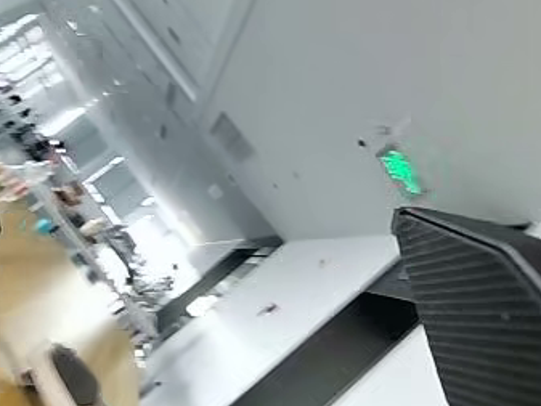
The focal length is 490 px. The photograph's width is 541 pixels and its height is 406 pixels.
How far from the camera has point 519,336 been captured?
0.229 feet

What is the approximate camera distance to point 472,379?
80 millimetres

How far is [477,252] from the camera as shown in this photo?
0.08m

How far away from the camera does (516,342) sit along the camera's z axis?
0.07 metres

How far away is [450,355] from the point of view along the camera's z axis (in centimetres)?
8.6

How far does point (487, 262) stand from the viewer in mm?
75

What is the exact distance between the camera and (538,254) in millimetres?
72

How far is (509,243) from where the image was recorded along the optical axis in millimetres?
74
